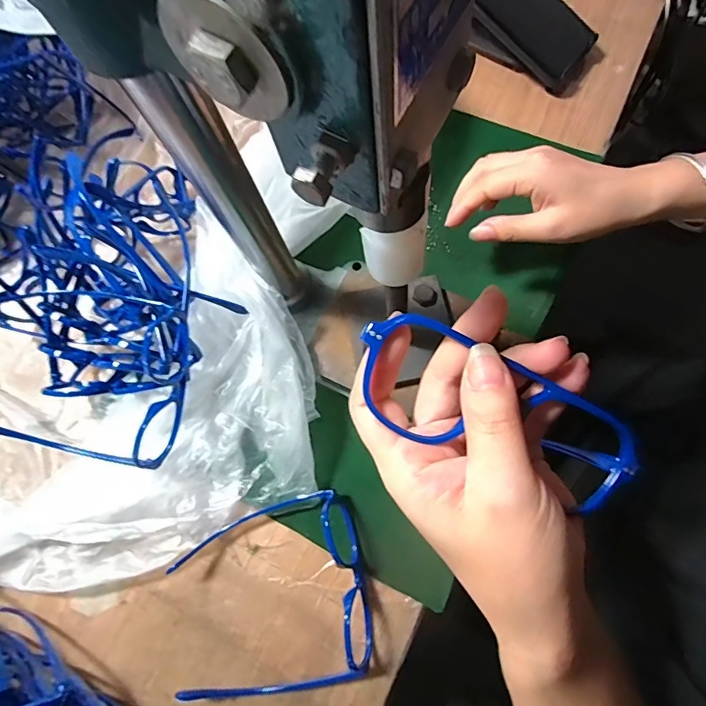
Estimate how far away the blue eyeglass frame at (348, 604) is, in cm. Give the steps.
Endpoints: (274, 504), (272, 695)
True size ≈ 13.7 cm
Size in the image = √((274 - 272)² + (695 - 504)²) = 191 px
Focal length ≈ 440 px
Depth = focal length · true size / size in the image = 440 · 13.7 / 191 = 31.6 cm
